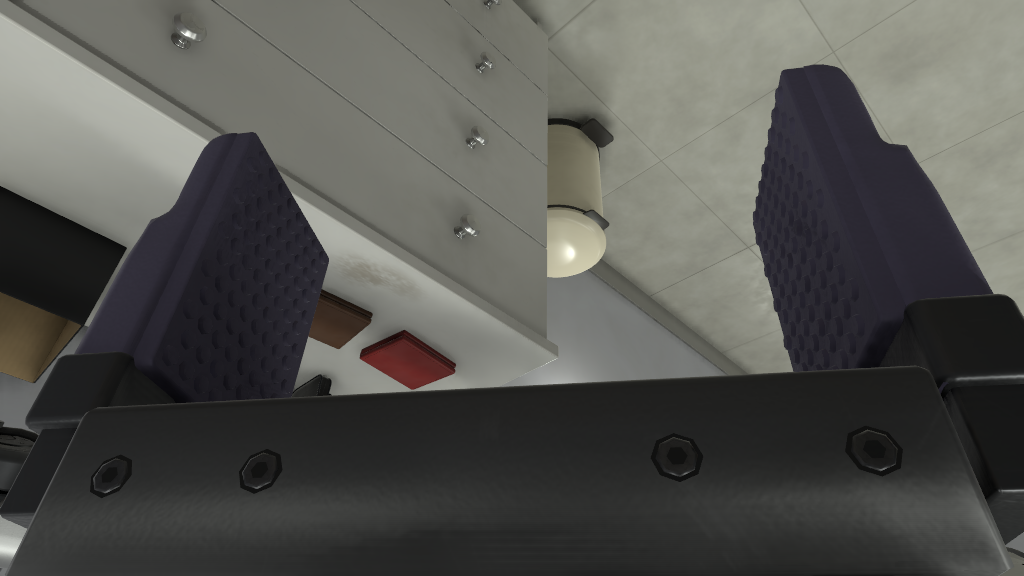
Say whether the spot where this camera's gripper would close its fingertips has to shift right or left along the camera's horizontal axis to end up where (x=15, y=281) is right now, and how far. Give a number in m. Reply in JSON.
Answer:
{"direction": "left", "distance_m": 0.522}

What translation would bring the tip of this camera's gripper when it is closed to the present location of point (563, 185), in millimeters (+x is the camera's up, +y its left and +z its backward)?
(230, -125, -1447)

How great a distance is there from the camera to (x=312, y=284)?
140 mm

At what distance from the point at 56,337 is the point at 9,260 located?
20.9 centimetres

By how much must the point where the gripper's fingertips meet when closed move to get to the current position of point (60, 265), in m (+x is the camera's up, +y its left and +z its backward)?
(0.003, 0.502, -0.582)

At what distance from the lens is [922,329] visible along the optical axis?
0.07m

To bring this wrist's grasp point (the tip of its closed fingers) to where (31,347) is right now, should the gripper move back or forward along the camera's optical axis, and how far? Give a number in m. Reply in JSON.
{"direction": "forward", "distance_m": 0.693}

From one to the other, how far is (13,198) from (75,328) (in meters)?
0.16

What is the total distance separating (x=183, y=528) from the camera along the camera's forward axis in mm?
66

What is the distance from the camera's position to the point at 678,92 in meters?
1.67

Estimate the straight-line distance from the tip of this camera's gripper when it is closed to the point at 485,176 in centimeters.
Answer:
90.6

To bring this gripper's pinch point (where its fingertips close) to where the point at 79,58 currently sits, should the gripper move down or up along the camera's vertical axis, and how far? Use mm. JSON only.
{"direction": "up", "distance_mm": 186}

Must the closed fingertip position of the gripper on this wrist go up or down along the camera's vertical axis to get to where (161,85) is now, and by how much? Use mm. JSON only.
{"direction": "up", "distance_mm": 183}

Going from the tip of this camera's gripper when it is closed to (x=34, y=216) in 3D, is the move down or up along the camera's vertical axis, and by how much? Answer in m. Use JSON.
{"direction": "up", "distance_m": 0.058}

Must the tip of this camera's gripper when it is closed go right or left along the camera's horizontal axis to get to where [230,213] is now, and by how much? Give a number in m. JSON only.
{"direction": "left", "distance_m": 0.050}

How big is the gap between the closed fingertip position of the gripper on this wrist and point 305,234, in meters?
0.05

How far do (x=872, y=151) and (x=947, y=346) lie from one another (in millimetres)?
34

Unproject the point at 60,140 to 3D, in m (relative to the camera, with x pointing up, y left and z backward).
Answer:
(0.150, 0.458, -0.650)

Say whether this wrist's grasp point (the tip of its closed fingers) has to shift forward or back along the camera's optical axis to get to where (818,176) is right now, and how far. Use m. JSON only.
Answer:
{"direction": "back", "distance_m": 0.036}

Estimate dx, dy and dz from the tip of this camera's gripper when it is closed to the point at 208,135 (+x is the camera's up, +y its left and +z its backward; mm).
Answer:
(132, 308, -519)
